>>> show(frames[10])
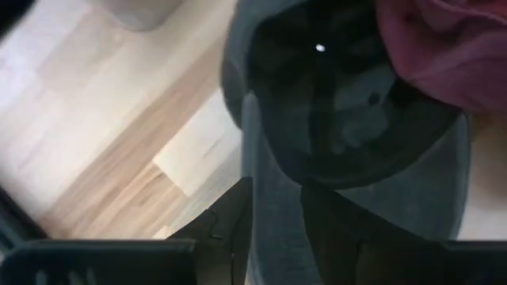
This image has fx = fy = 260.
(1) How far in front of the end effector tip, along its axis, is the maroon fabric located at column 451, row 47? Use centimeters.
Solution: 5.7 cm.
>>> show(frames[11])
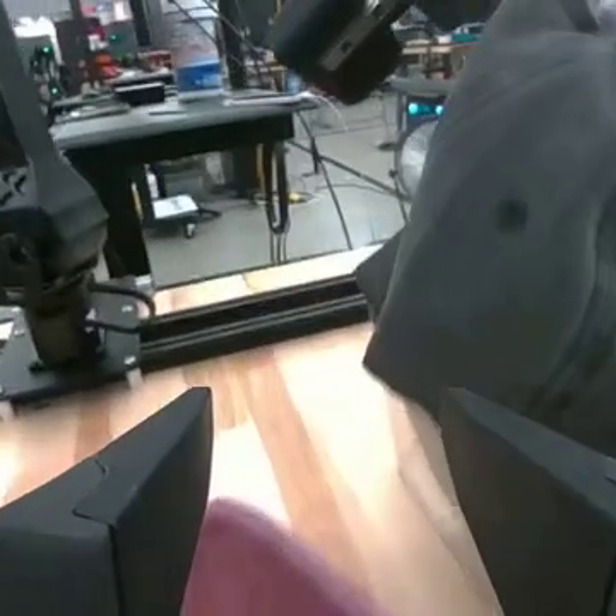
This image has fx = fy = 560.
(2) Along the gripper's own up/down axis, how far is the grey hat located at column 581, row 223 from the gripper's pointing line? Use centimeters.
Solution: 2.1 cm up.
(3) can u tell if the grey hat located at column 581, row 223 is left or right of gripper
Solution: Right.
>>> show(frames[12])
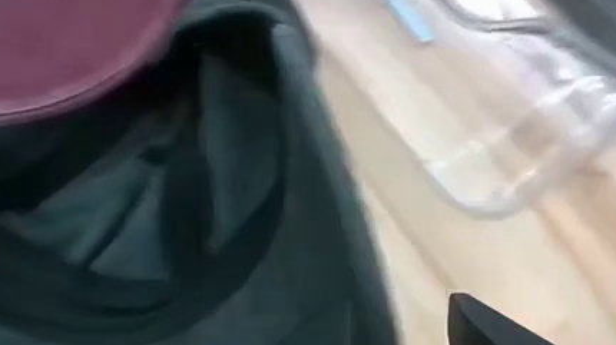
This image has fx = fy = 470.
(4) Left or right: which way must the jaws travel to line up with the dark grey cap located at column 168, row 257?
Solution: Left.
